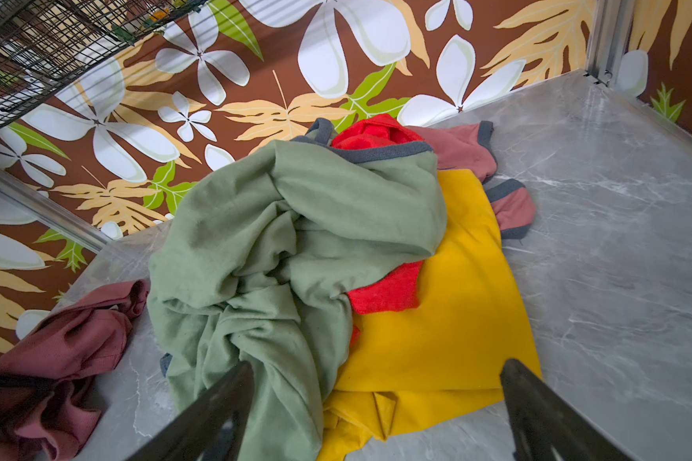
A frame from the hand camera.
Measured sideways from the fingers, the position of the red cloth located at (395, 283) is 0.7 in to the right.
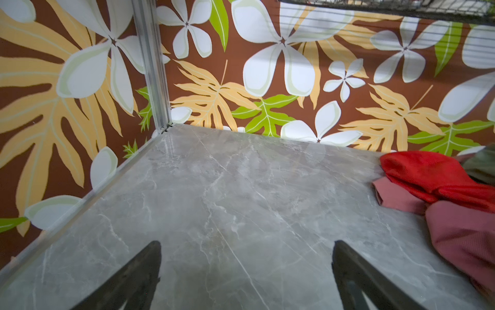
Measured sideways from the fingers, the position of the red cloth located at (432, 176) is 13.3 in to the right.
